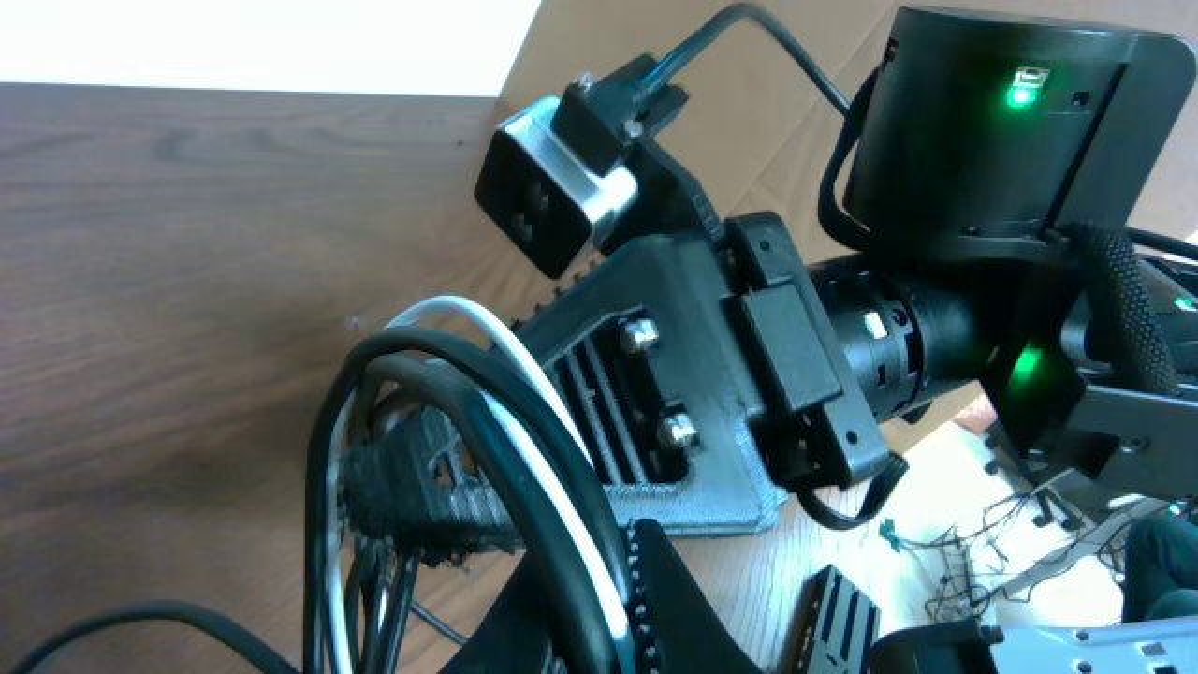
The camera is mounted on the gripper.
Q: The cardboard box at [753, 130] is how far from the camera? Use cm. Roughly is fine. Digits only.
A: 81
